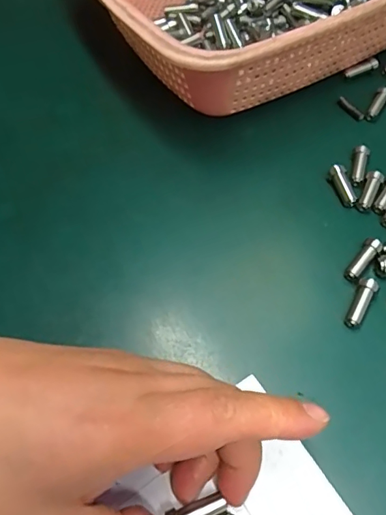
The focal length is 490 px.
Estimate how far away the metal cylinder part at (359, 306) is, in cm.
25.7
